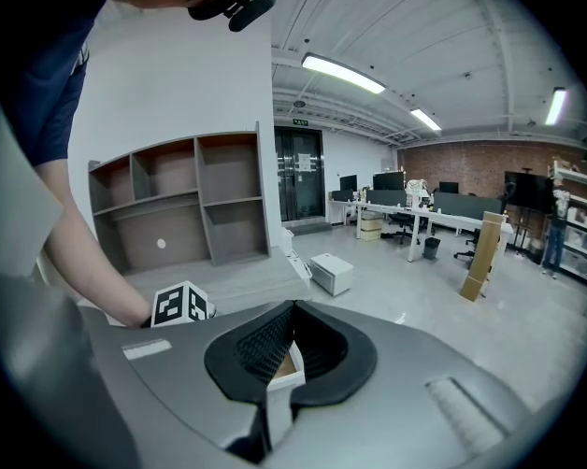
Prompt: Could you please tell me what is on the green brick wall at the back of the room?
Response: The brick wall is reddish-brown, not green.

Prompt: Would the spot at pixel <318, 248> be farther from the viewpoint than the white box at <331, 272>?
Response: Yes

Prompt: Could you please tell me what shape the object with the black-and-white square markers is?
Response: It is shaped like a cube.

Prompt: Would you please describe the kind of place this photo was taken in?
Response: It is an indoor office or workshop space with desks, monitors and a pale, shiny floor.

